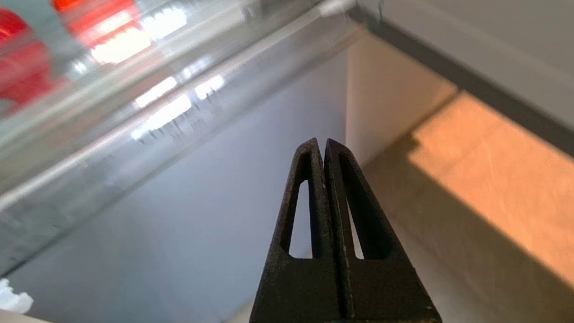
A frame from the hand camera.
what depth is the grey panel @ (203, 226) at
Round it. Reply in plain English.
From the viewpoint of this photo, the grey panel @ (203, 226) is 0.65 metres away.

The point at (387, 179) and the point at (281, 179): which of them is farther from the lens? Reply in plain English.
Checking the point at (387, 179) against the point at (281, 179), the farther from the camera turns out to be the point at (387, 179).

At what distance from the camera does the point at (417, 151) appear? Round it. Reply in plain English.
The image puts the point at (417, 151) at a depth of 1.31 metres.

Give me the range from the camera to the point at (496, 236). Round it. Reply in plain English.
The distance from the camera to the point at (496, 236) comes out to 1.11 metres.

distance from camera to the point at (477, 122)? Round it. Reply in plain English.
Along the camera's viewing axis, the point at (477, 122) is 1.35 metres out.

